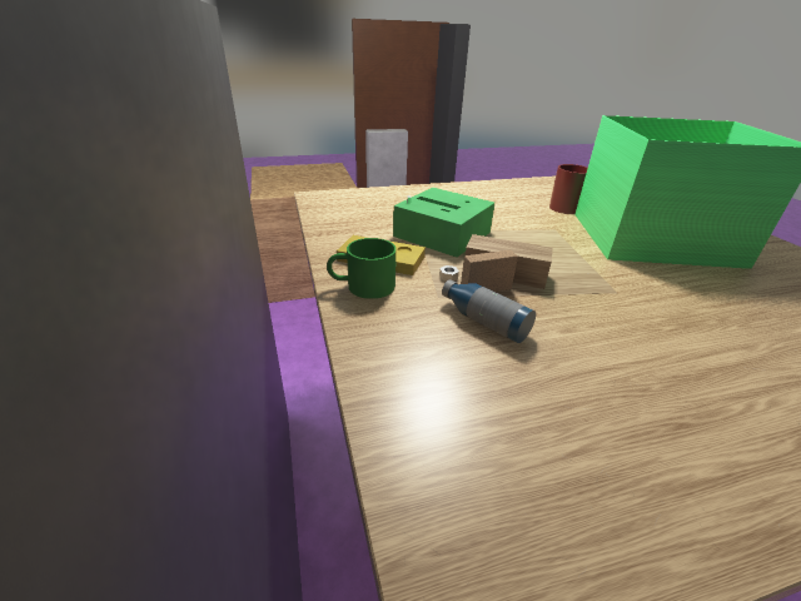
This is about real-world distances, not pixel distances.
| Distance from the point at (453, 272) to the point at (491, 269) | 8cm |
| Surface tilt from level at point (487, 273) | 90° |
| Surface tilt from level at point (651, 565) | 0° |
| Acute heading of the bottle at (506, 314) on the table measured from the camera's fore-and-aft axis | 47° |
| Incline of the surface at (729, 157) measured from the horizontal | 90° |
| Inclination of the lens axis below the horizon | 33° |
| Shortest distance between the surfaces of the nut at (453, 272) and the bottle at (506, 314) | 5cm |
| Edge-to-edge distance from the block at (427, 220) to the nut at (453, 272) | 7cm |
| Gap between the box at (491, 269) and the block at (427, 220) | 12cm |
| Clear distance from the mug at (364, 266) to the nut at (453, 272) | 9cm |
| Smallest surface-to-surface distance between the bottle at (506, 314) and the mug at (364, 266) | 9cm |
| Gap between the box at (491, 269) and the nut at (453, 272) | 3cm |
